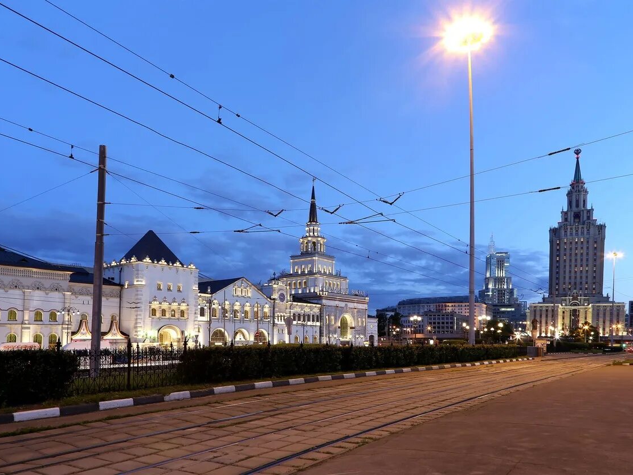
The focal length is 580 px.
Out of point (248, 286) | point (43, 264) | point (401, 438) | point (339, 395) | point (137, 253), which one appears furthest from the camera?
point (248, 286)

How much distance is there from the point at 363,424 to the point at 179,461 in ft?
14.5

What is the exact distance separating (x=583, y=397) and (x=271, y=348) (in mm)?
10896

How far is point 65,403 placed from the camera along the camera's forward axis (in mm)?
13454

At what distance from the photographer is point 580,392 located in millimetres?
18956

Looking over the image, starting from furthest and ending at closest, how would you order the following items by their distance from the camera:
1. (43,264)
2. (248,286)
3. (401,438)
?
(248,286)
(43,264)
(401,438)

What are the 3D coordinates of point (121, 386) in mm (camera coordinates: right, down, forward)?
(-5588, 4281, 16593)

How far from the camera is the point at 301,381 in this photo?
2176 centimetres

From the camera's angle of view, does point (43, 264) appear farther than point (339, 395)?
Yes

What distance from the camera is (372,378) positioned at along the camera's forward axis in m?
24.8

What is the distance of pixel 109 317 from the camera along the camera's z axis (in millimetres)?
58524

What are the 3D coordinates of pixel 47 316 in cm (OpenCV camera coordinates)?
(-2362, 695, 5059)

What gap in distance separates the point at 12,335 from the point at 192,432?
44592 mm

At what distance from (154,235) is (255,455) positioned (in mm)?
58424

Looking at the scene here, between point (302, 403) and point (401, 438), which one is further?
point (302, 403)

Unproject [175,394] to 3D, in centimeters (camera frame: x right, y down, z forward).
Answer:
(-384, 428, 1576)

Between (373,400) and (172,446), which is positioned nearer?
(172,446)

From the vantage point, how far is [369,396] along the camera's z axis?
17.1m

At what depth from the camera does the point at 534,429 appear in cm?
1094

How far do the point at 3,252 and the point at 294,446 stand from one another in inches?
1883

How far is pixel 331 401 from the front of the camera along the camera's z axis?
1550 cm

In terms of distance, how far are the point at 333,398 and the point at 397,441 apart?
22.9 feet

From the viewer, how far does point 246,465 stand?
26.4 ft
